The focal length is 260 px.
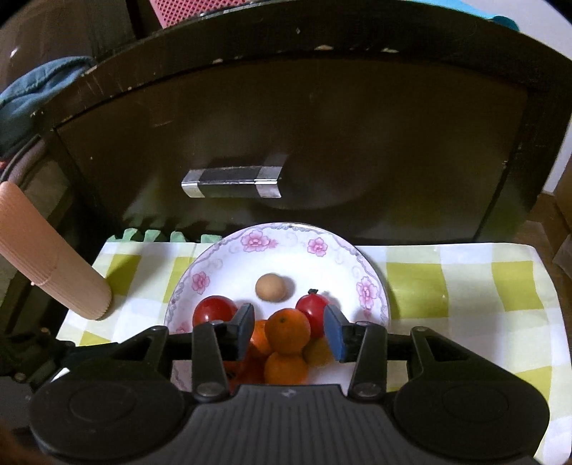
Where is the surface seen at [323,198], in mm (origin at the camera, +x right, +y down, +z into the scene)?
(30, -43, 227)

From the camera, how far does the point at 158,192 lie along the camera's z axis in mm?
266

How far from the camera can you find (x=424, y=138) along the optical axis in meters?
0.158

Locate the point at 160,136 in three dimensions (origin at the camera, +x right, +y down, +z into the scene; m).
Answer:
(-0.114, -0.100, 0.203)

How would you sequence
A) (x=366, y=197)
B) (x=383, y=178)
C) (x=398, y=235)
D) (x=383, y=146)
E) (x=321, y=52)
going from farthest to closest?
(x=398, y=235)
(x=366, y=197)
(x=383, y=178)
(x=383, y=146)
(x=321, y=52)

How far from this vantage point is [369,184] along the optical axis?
0.204 m

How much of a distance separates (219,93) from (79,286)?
0.779 ft

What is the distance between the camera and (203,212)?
27.6 centimetres

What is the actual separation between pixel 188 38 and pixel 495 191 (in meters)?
0.260

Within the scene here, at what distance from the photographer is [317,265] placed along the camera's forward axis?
0.799 ft

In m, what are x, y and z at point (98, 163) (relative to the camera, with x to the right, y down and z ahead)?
(-0.223, -0.100, 0.243)

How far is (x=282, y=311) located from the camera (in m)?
0.185

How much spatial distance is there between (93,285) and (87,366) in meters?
0.251

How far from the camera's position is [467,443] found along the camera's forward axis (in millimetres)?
32

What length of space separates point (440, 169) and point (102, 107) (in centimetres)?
30.1

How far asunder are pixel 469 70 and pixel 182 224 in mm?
318

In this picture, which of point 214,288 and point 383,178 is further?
point 214,288

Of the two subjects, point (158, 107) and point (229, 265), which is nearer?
point (158, 107)

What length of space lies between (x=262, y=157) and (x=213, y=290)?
5.13 inches

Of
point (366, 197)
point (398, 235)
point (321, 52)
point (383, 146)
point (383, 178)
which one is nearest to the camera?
point (321, 52)

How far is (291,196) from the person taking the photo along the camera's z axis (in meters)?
0.234

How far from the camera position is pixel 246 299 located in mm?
243

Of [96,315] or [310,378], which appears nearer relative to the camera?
[310,378]
